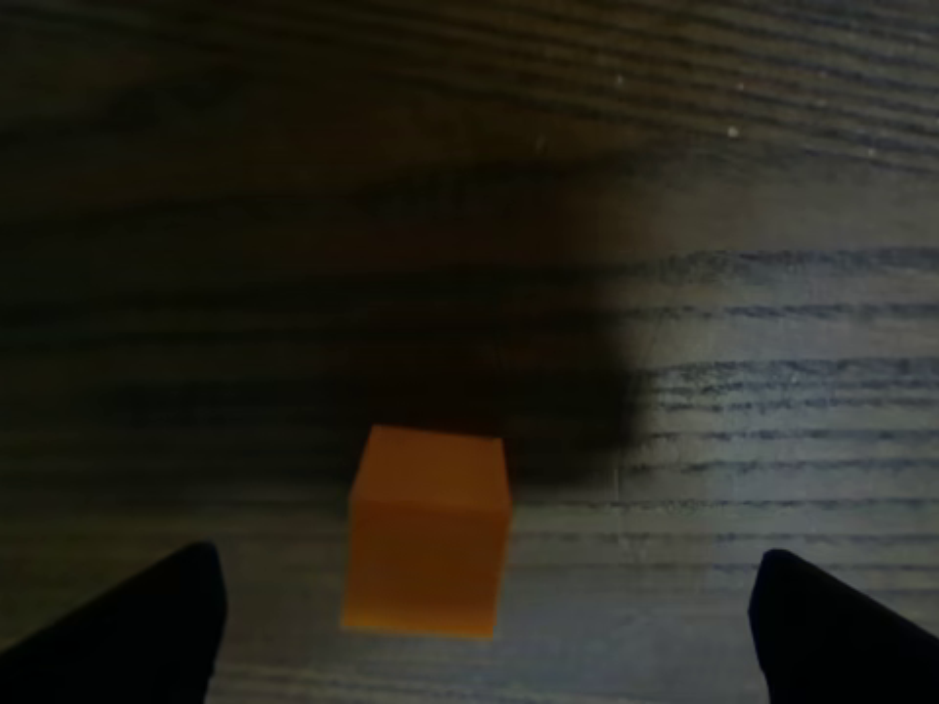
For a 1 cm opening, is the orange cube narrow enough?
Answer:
No
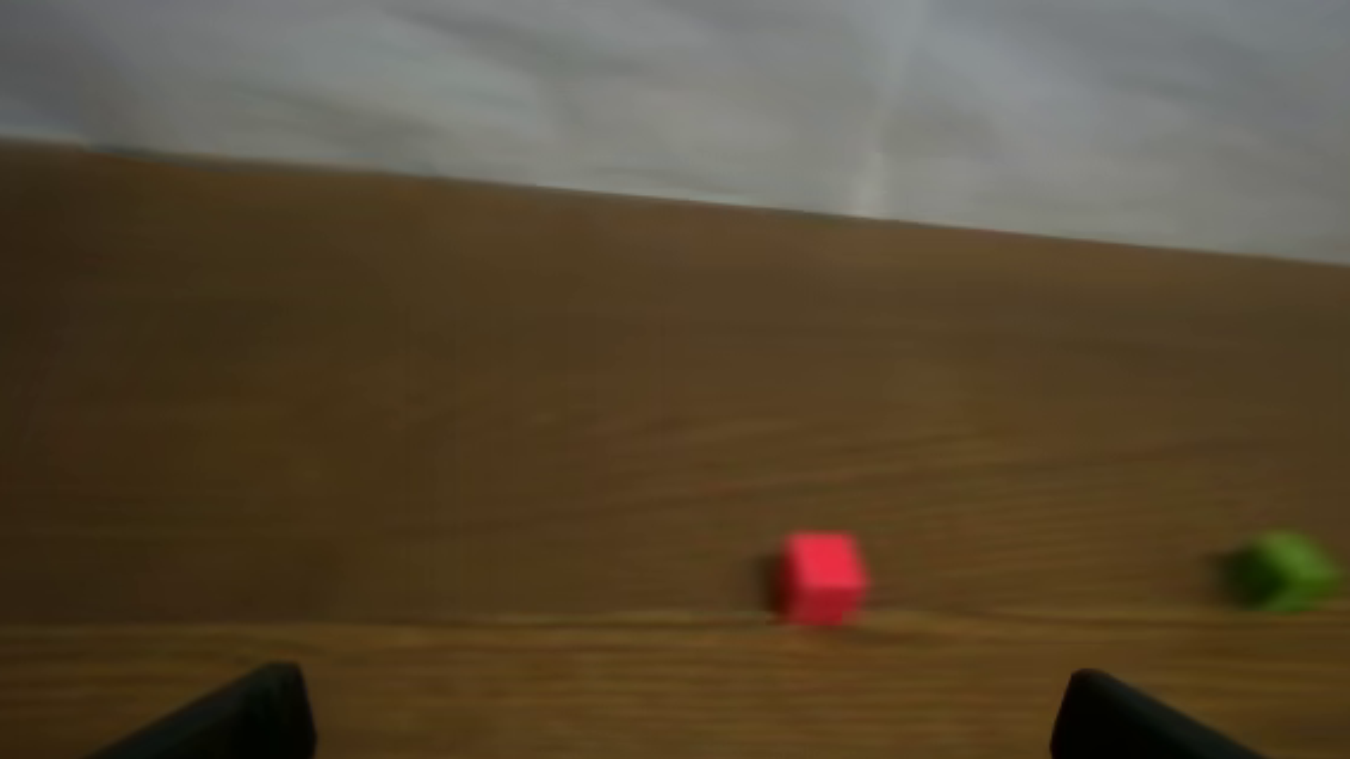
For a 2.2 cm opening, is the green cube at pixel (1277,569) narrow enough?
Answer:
No
